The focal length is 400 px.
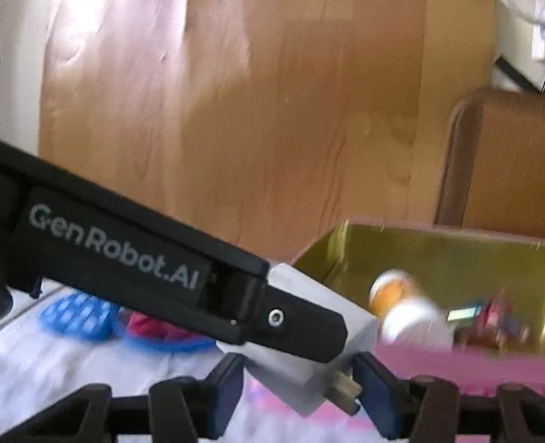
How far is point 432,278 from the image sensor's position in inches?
19.21

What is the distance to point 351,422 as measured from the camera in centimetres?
22.7

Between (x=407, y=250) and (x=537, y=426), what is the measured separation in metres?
0.45

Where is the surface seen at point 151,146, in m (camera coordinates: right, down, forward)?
(-0.188, -0.119, 0.599)

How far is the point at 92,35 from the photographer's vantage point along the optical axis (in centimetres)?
60.0

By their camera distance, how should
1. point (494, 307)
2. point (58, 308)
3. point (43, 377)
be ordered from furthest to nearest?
point (58, 308)
point (494, 307)
point (43, 377)

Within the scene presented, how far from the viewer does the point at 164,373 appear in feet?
0.94

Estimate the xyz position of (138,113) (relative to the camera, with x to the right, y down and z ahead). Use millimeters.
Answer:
(-211, -174, 593)

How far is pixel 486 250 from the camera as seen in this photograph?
0.46 m

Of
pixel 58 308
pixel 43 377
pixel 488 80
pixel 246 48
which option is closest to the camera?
pixel 43 377

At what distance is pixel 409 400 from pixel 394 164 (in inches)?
17.46

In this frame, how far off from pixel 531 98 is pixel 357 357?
451 mm

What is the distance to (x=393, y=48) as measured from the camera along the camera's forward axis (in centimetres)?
44.9

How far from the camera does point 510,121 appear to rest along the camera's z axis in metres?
0.41

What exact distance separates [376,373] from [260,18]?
503 millimetres

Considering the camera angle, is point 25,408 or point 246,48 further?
point 246,48

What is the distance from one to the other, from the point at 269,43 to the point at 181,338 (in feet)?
1.26

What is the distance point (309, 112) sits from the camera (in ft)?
1.66

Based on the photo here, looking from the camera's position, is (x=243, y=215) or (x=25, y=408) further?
(x=243, y=215)

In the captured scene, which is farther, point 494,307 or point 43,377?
point 494,307

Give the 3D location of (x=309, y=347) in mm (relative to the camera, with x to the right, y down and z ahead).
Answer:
(10, 35, 108)

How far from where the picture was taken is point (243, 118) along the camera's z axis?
0.54 metres

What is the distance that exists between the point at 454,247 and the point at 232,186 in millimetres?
316
